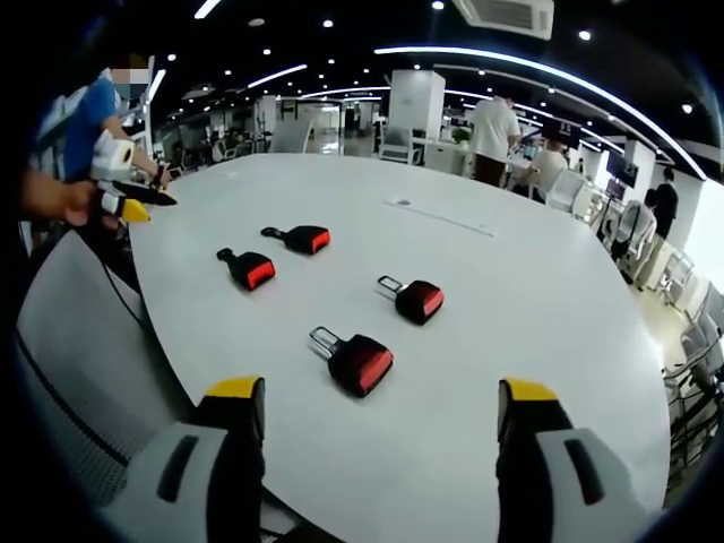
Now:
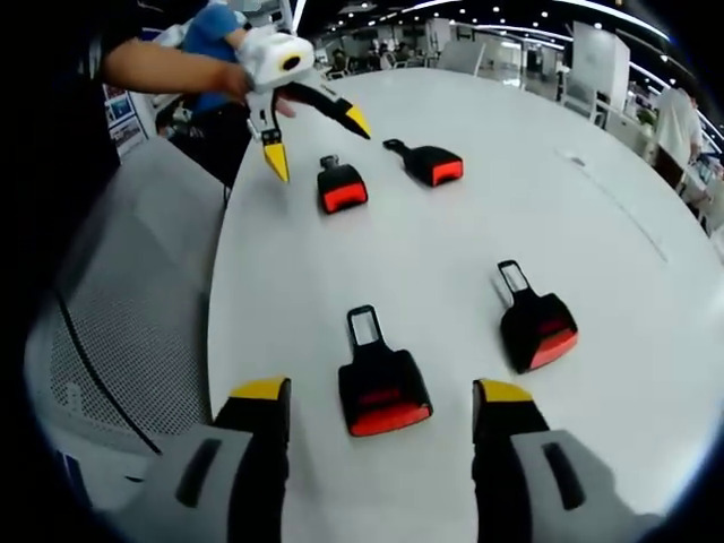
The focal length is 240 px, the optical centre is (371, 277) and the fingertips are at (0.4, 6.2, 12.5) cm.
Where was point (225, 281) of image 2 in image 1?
[181, 348]
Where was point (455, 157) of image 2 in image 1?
[323, 229]
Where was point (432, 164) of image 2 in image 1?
[310, 238]
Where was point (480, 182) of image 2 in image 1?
[343, 242]
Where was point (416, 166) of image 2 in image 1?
[296, 243]
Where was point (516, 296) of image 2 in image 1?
[397, 291]
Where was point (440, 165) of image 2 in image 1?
[316, 237]
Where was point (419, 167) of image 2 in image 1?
[298, 243]
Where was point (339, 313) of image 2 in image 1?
[298, 342]
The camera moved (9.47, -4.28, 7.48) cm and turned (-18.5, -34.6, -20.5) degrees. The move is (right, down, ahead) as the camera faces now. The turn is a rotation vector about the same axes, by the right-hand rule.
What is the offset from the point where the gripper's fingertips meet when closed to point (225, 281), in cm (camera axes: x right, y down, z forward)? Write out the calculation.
Same point in image 1: (181, 348)
Lens distortion: too large to triangulate
Estimated depth ≈ 22.4 cm
Right of the camera ≈ -15.7 cm
Down from the camera ≈ 0.4 cm
From the fingertips = (right, down, depth) - fingertips = (-15.7, 0.4, 22.4) - (0.4, 6.2, 12.5) = (-16.1, -5.8, 9.9) cm
Is that point where the fingertips would close? no
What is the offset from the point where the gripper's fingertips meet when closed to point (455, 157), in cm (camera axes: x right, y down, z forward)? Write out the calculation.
Same point in image 1: (323, 229)
Lens distortion: too large to triangulate
Estimated depth ≈ 23.9 cm
Right of the camera ≈ 9.6 cm
Down from the camera ≈ -13.7 cm
From the fingertips = (right, down, depth) - fingertips = (9.6, -13.7, 23.9) - (0.4, 6.2, 12.5) = (9.2, -19.9, 11.4) cm
Is that point where the fingertips would close? no
